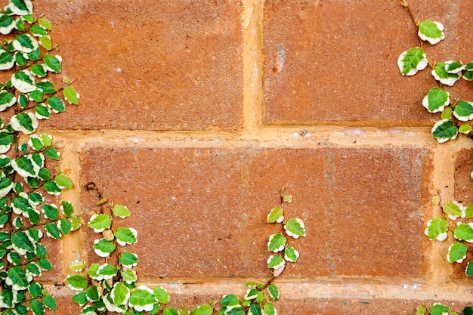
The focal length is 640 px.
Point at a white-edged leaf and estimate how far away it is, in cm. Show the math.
Pixel: (412, 61)
Opposite edges: (399, 69), (425, 53)
Apparent span = sqrt((425 - 399)^2 + (69 - 53)^2) = 31 px
True span: about 2.0 cm
Distance = focal length * true span / apparent span = 640 * 2.0 / 31 = 41.3 cm
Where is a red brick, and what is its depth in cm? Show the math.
Pixel: (241, 200)
Opposite edges: (81, 197), (422, 215)
Apparent span = sqrt((422 - 81)^2 + (215 - 197)^2) = 341 px
True span: about 22.6 cm
Distance = focal length * true span / apparent span = 640 * 22.6 / 341 = 42.4 cm
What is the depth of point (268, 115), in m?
0.412
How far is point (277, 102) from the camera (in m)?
0.410
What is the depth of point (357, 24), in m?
0.405
